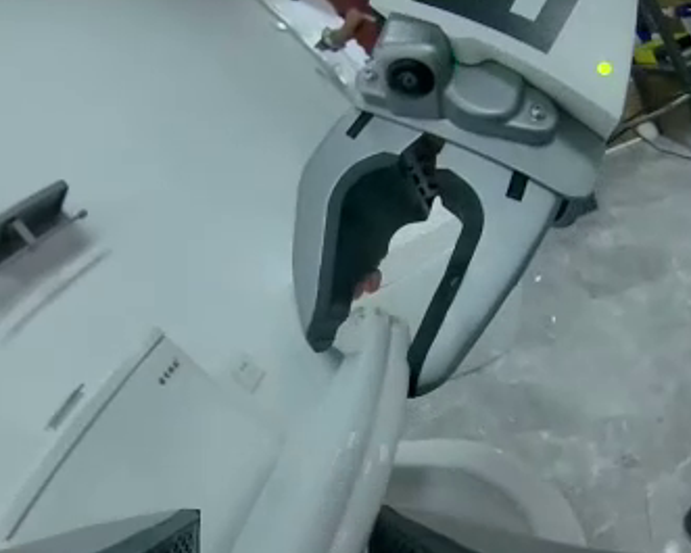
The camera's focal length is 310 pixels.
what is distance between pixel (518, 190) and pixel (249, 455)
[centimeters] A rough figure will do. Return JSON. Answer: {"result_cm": 52}
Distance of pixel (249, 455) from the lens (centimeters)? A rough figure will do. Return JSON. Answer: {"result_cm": 45}
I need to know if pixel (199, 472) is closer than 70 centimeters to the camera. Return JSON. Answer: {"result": true}
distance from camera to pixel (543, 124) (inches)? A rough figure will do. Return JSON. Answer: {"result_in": 4}
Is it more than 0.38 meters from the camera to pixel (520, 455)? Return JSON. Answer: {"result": true}
